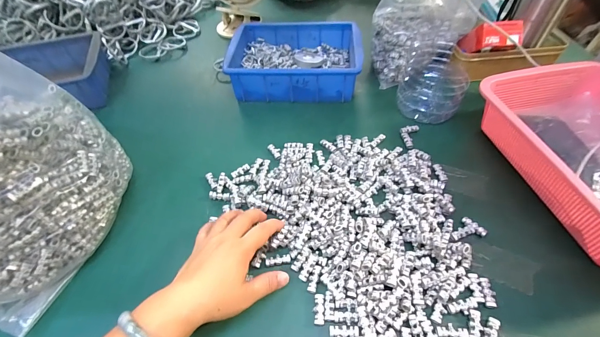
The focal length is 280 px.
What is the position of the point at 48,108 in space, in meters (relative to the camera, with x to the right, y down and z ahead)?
(-0.288, -0.069, 0.322)

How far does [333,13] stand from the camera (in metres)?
0.792

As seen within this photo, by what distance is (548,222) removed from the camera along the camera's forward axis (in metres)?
0.357

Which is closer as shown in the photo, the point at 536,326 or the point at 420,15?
the point at 536,326

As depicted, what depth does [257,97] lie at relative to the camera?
52.8 centimetres

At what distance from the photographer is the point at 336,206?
0.368 metres

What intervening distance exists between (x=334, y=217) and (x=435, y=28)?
0.416 meters

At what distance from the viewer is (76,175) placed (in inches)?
12.77

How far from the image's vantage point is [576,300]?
30.4cm

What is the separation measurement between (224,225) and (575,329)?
1.267ft

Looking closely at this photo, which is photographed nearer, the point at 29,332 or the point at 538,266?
the point at 29,332

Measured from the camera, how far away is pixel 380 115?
519 mm

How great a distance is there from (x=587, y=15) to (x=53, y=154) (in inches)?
89.91

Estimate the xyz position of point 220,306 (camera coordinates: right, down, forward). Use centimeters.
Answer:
(-7.4, 12.9, 26.3)

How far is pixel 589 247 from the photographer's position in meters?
0.319

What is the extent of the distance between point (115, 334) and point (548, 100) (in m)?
0.640

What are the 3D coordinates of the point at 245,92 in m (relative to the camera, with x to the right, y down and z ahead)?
(-0.101, -0.140, 0.522)

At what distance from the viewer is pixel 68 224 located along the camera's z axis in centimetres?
32.2

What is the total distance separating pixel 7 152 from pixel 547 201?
604 mm

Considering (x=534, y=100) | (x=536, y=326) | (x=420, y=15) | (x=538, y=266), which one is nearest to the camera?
(x=536, y=326)

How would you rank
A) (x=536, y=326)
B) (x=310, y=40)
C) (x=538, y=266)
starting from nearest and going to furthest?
(x=536, y=326) → (x=538, y=266) → (x=310, y=40)

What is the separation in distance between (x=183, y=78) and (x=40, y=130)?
346 mm

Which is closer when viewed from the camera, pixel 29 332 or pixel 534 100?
pixel 29 332
